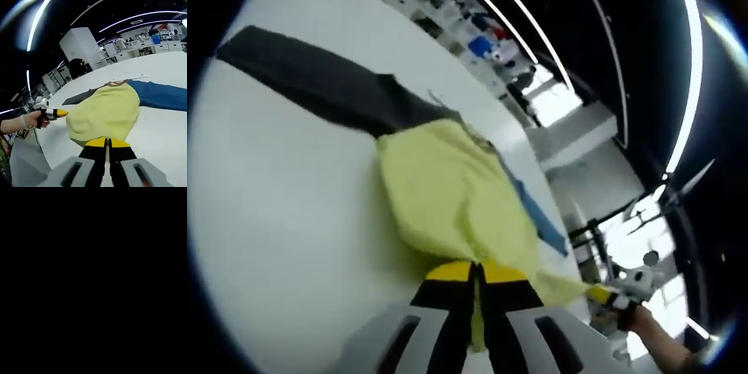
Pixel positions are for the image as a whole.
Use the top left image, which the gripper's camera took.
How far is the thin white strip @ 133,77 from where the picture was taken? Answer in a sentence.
It's 42.1 centimeters away.

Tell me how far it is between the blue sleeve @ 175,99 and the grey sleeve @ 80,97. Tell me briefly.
Just about 54.1 centimeters.

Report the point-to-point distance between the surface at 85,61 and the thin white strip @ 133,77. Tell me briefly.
Close to 277.0 centimeters.

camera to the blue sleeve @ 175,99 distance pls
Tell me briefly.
15.5 centimeters.

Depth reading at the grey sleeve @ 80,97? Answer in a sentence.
I'd say 57.7 centimeters.

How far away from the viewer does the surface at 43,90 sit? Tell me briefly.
Around 555.9 centimeters.

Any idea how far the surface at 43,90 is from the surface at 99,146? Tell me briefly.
Straight line: 673.2 centimeters.

